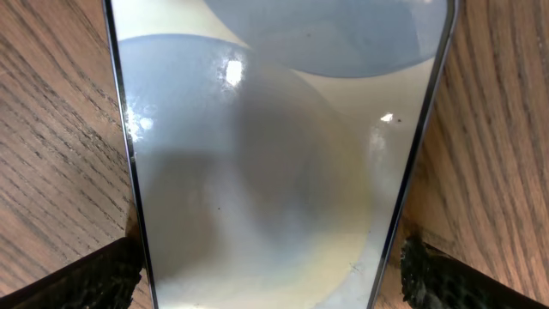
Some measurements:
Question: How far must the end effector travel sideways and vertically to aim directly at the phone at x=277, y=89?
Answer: right: 0.1 centimeters, up: 5.5 centimeters

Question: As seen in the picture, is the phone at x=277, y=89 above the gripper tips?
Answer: yes

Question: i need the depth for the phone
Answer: 7.3 centimeters

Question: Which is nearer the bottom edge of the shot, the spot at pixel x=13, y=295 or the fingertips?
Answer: the spot at pixel x=13, y=295

